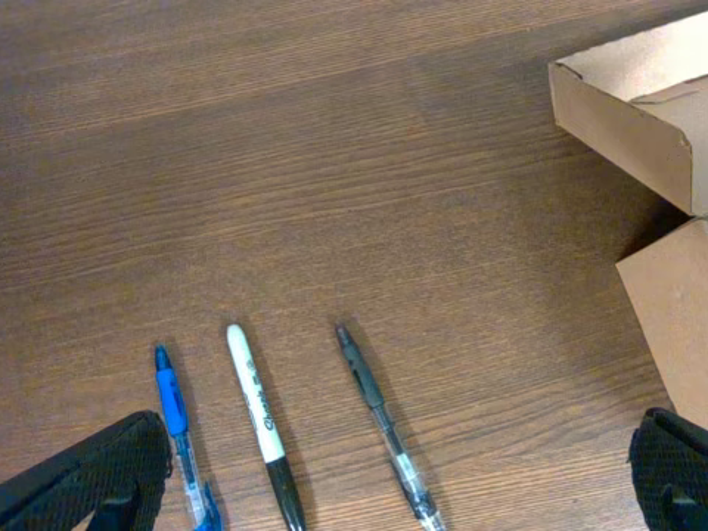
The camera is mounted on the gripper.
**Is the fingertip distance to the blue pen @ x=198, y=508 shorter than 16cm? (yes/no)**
No

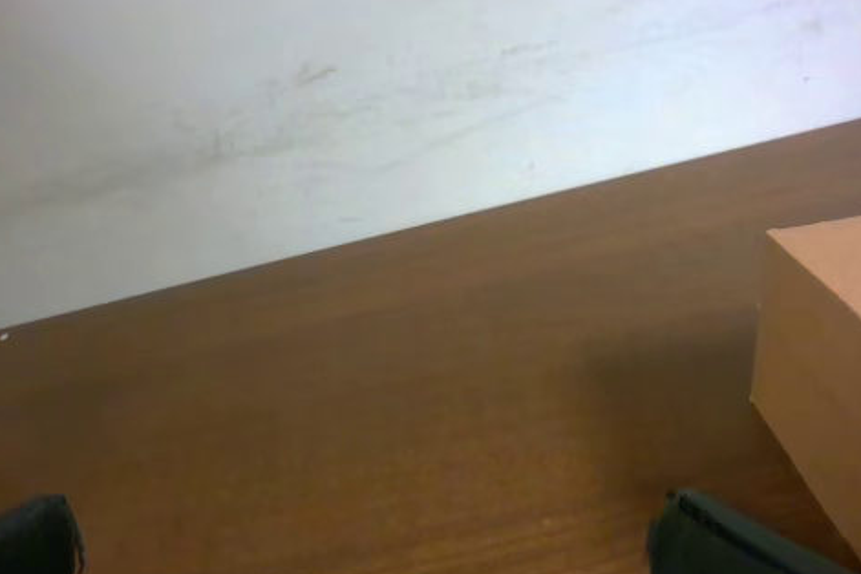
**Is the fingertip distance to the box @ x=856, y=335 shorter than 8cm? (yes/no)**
No

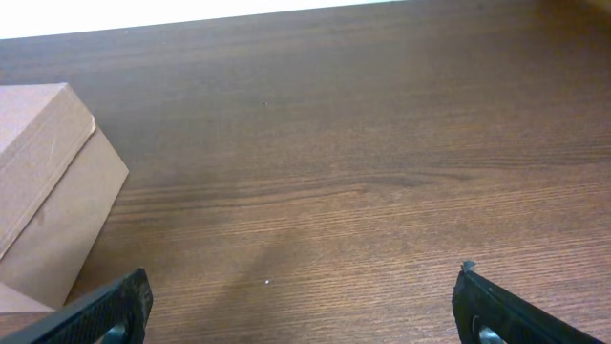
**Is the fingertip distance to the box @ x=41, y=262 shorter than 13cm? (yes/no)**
No

